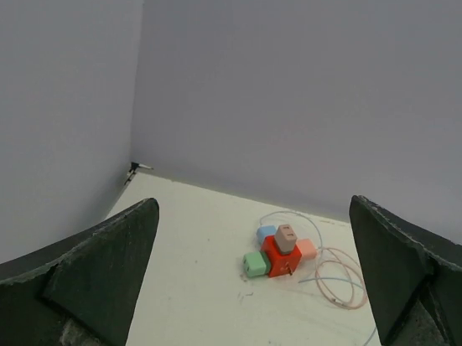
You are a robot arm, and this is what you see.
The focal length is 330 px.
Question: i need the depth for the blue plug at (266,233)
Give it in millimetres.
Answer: Its depth is about 698 millimetres.

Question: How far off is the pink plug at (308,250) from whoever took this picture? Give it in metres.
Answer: Approximately 0.671 metres.

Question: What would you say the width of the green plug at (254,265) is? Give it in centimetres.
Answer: I'd put it at 4.8 centimetres.

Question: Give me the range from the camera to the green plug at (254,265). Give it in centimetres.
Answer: Around 62.2 centimetres.

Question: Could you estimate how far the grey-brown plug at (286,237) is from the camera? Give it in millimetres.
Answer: The camera is 612 millimetres from the grey-brown plug at (286,237).

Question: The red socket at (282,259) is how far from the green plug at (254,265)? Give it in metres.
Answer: Roughly 0.056 metres in a straight line.

